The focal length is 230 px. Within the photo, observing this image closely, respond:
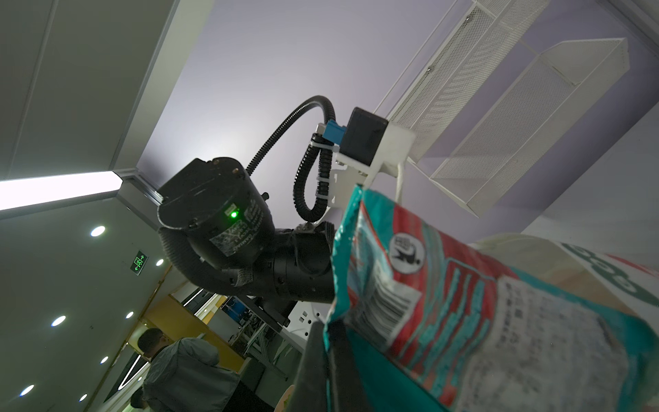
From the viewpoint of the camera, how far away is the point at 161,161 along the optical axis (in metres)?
0.713

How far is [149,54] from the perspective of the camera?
2.782 ft

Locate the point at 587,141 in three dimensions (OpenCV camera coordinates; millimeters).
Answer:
(573, -117, 505)

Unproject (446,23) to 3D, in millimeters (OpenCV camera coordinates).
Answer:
(267, -365, 511)

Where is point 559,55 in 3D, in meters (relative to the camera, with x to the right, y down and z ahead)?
(0.457, -0.262, 0.450)

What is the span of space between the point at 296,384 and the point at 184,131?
30.51 inches

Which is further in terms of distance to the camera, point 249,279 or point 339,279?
point 249,279

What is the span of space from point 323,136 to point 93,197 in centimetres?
69.8

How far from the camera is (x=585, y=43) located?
398 mm

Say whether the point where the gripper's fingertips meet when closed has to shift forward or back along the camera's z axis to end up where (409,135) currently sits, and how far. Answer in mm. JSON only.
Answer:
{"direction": "forward", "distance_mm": 54}

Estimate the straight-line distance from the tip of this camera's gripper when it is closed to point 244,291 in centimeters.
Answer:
11.8

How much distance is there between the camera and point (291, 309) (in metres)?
0.410

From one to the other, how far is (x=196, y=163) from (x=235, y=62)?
57.0cm

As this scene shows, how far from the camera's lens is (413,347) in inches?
3.11

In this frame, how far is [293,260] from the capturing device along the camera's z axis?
177mm

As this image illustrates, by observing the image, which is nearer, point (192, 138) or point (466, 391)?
point (466, 391)

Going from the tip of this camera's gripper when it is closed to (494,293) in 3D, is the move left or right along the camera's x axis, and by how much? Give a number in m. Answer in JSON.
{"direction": "right", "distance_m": 0.061}

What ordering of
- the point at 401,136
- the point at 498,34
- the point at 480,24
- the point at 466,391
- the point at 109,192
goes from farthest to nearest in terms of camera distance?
1. the point at 109,192
2. the point at 480,24
3. the point at 498,34
4. the point at 401,136
5. the point at 466,391

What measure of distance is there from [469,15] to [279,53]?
43.5cm

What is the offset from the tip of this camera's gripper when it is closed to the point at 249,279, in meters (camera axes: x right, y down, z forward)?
(-0.056, 0.006, 0.077)

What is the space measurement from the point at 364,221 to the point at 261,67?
0.645 metres

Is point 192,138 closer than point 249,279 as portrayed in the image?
No

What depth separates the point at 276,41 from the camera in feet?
1.922

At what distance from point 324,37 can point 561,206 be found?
25.19 inches

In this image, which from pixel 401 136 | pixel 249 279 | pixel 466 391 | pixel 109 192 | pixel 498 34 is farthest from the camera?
pixel 109 192

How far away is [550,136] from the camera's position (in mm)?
411

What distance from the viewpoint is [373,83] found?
0.564m
